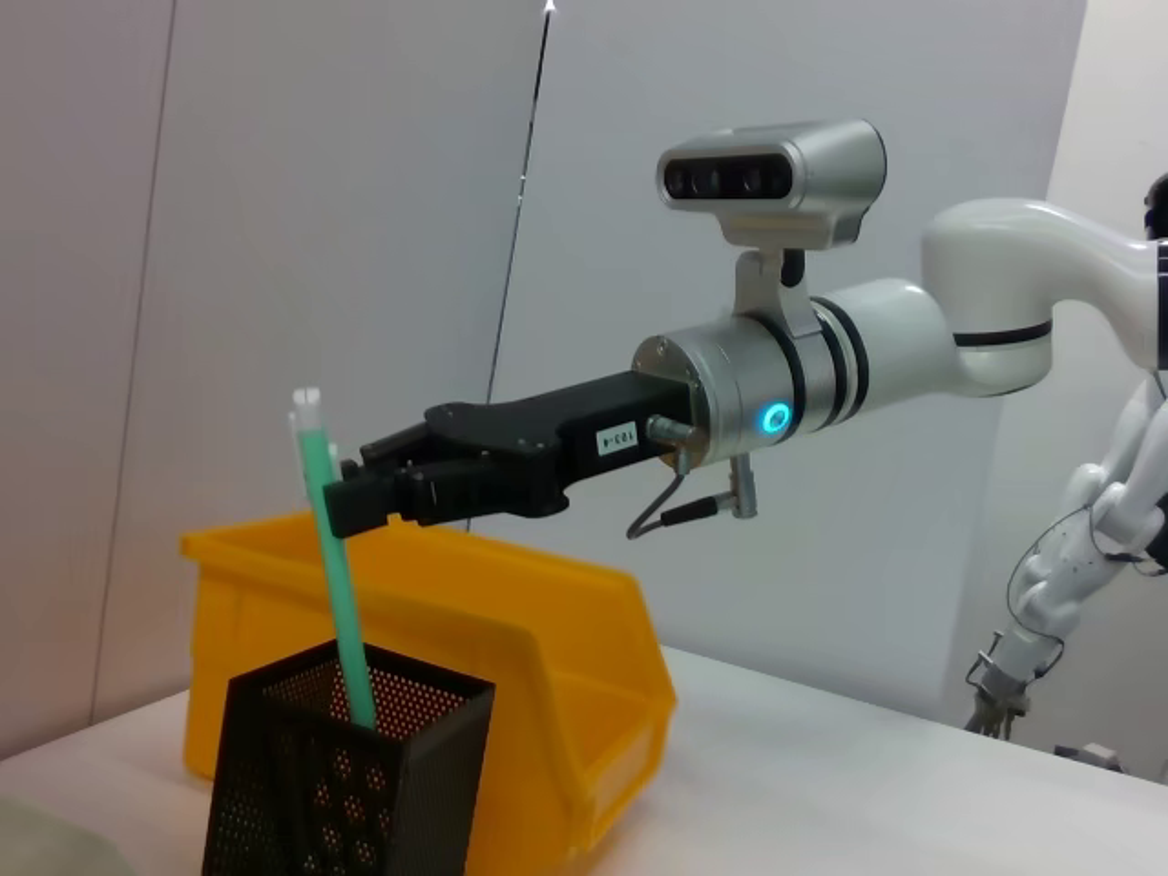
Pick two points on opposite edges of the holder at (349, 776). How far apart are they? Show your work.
Actual size ≈ 9.8 cm
Opposite edges: (217, 751), (479, 786)
Size in the image = √((479 − 217)² + (786 − 751)²) = 264 px
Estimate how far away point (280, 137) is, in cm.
64.0
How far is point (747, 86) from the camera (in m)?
0.86
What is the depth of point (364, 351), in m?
0.76
